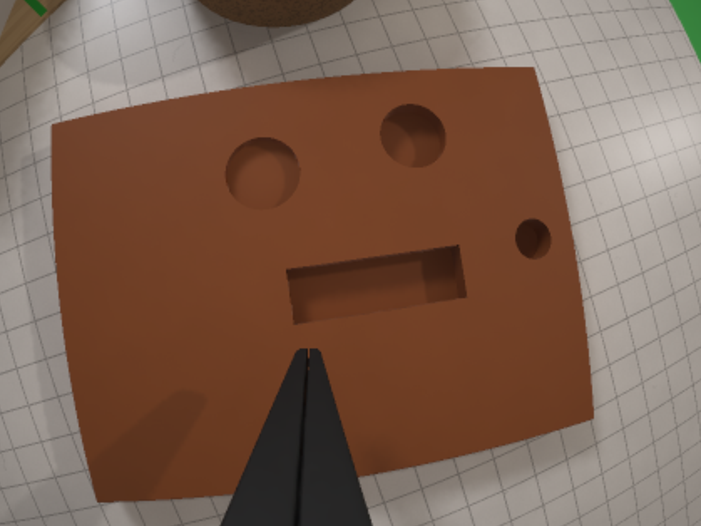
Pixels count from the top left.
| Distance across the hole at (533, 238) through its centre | 0.015 m |
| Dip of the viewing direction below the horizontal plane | 83 deg |
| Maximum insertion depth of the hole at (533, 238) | 0.011 m |
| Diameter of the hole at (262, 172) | 0.026 m |
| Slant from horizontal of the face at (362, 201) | 0 deg |
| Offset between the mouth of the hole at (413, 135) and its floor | 0.008 m |
